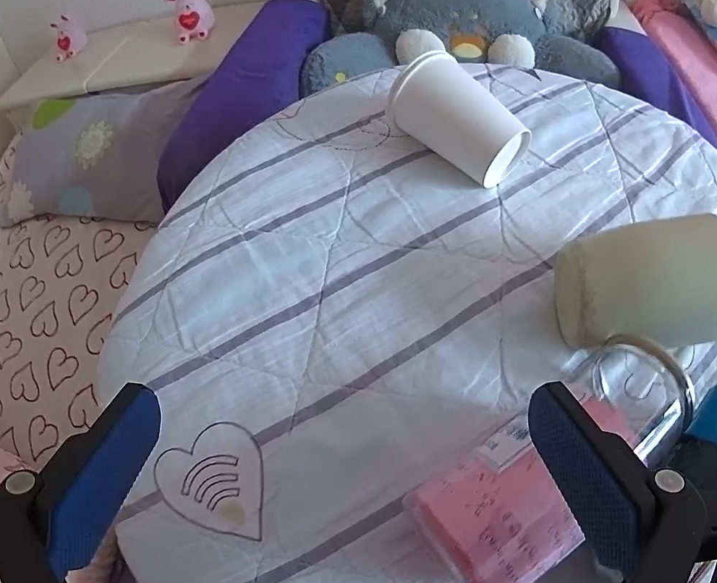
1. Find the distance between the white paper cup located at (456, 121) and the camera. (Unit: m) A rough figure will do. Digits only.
0.29
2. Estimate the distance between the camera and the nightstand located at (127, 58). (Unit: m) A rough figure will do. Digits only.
1.01
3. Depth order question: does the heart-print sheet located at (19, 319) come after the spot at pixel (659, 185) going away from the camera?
Yes
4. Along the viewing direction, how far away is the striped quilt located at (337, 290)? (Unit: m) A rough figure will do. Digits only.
0.28
